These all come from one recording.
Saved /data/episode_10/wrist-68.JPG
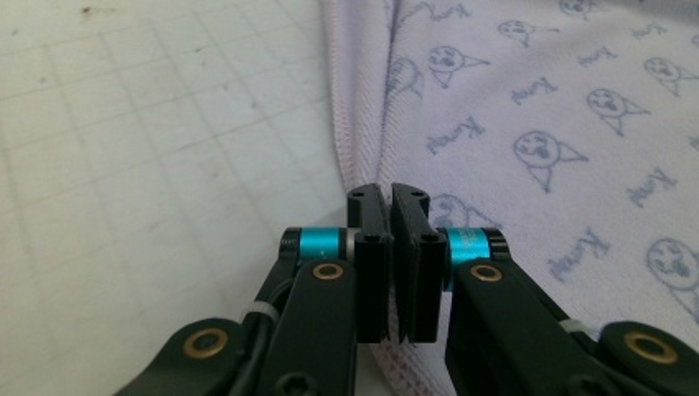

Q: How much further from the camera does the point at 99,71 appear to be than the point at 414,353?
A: Roughly 52 mm farther from the camera.
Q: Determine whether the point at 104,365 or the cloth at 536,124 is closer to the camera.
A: Going with the point at 104,365.
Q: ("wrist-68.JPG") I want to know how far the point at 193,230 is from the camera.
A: It's 108 mm away.
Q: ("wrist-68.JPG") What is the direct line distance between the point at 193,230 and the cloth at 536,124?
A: They're about 144 mm apart.
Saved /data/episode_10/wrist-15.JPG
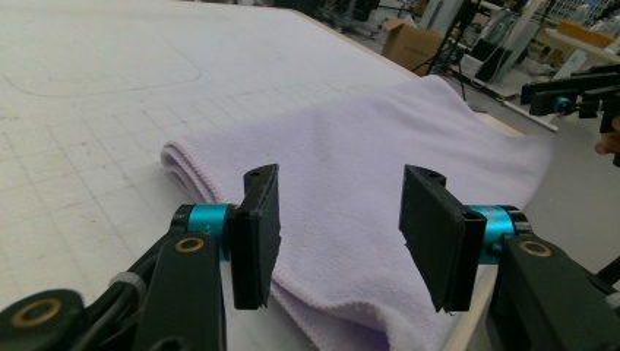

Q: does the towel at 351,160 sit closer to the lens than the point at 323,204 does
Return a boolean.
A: false
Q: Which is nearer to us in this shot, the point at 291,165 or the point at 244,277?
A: The point at 244,277 is closer to the camera.
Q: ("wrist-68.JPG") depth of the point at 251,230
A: Approximately 111 mm.
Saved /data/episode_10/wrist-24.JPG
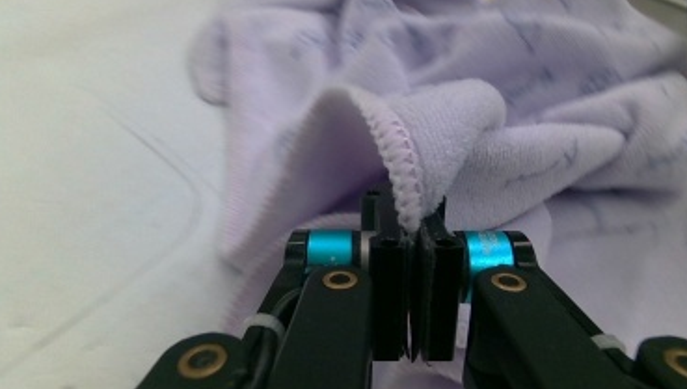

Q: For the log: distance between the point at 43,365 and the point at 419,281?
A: Looks like 122 mm.
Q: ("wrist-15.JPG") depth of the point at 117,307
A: Its depth is about 59 mm.
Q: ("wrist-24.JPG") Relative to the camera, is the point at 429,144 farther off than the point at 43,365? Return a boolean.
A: false
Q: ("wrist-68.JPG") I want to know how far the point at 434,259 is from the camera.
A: I'd estimate 75 mm.
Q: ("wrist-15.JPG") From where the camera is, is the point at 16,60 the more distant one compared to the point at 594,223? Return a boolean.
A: false
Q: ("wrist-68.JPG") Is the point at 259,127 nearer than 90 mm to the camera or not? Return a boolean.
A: false
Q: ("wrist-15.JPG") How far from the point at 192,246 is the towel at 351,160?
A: That's roughly 206 mm.
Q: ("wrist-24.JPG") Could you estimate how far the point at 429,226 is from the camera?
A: 85 mm or so.
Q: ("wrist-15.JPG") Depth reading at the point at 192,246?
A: The point at 192,246 sits about 67 mm away.
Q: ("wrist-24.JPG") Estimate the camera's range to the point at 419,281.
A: Close to 82 mm.
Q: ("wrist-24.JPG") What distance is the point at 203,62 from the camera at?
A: Maybe 246 mm.
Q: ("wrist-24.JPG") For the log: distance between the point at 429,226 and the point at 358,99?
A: Somewhere around 36 mm.
